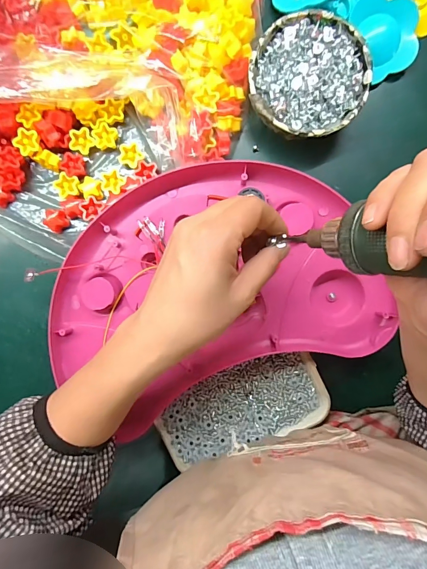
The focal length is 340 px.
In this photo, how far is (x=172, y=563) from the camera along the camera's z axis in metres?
0.189

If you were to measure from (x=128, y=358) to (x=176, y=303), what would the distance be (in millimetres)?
51

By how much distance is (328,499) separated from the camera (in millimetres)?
192

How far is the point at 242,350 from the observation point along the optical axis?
347 mm

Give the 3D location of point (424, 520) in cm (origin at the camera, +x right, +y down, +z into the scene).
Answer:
(10.6, 11.8, 17.2)

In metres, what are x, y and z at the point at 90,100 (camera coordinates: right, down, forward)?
(-0.127, -0.189, 0.352)

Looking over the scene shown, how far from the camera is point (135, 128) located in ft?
1.227

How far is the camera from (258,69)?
340 millimetres

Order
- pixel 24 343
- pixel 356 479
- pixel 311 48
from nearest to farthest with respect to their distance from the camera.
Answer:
pixel 356 479 → pixel 311 48 → pixel 24 343

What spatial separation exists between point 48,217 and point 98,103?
13.0 centimetres

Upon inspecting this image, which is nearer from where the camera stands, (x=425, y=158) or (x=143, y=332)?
(x=425, y=158)

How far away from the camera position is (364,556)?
0.581 ft

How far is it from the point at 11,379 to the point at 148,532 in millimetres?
249

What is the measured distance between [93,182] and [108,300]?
13.1cm

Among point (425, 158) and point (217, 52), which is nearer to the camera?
point (425, 158)

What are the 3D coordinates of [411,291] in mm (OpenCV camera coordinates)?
(108, 4, 187)

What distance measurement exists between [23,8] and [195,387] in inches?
16.41

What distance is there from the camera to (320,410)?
0.362 meters

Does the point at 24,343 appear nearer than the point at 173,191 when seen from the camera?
No

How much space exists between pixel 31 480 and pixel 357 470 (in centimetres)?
20.9

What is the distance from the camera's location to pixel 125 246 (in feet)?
1.156

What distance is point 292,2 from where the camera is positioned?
0.358 meters

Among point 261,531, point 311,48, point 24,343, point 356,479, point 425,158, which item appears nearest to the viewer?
point 425,158
